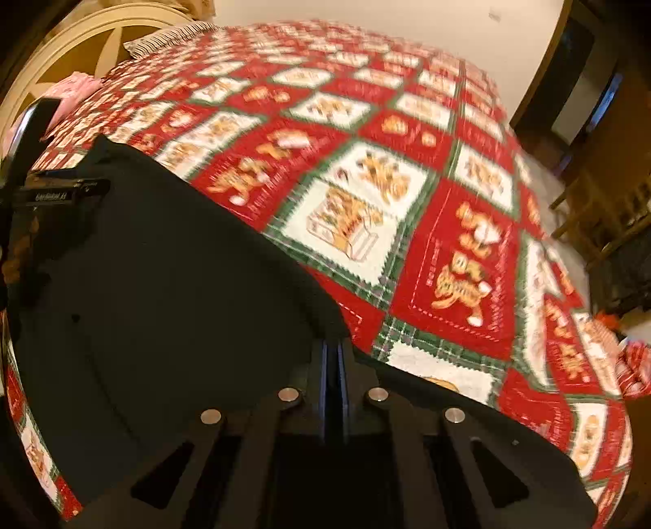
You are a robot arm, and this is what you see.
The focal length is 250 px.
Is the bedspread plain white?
No, it is a red, white and green patchwork with bears.

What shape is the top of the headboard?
Curved, like an arch

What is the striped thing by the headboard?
It looks like a pillow.

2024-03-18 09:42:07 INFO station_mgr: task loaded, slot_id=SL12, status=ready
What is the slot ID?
SL12

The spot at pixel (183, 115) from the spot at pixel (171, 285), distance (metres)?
0.290 metres

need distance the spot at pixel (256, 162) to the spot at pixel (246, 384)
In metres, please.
0.189 metres

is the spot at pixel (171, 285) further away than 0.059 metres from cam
yes

